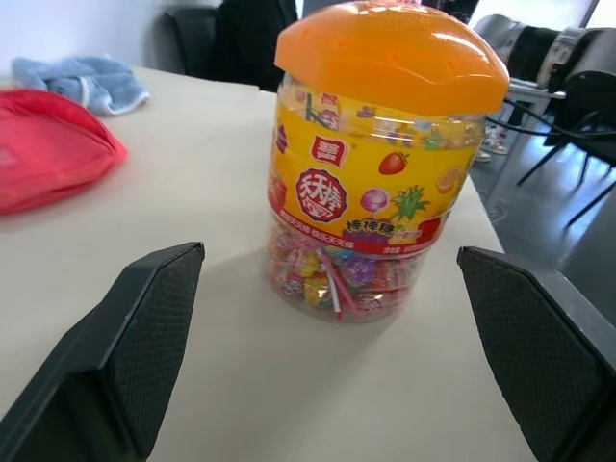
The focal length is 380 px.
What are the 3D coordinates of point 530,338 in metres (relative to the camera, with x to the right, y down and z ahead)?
(0.042, 0.020, 0.071)

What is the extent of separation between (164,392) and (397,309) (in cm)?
23.3

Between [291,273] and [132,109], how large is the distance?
0.462 metres

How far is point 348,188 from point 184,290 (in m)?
0.136

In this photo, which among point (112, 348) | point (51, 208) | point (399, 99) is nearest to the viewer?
point (112, 348)

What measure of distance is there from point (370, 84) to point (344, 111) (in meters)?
0.019

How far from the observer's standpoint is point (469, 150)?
20.8 centimetres

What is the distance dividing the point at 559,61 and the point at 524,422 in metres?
0.444

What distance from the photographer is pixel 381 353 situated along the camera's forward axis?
0.842 ft

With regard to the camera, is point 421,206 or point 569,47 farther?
point 569,47

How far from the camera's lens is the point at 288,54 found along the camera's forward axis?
22.1 centimetres

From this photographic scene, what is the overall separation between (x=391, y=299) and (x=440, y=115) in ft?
0.444

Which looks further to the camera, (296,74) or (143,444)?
(296,74)

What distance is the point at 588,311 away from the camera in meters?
0.064

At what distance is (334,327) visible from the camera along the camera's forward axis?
27.1cm

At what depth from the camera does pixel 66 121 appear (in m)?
0.430

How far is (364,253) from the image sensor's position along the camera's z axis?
0.229 metres

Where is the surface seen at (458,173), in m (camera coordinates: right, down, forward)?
(0.086, -0.033, 0.216)

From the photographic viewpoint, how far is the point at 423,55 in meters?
0.185

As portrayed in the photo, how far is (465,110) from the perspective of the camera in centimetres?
18.9

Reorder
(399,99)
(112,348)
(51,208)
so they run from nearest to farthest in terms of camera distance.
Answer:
(112,348) → (399,99) → (51,208)

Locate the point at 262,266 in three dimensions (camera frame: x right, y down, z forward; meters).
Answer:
(-0.037, 0.028, 0.313)

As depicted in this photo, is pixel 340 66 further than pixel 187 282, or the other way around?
pixel 340 66
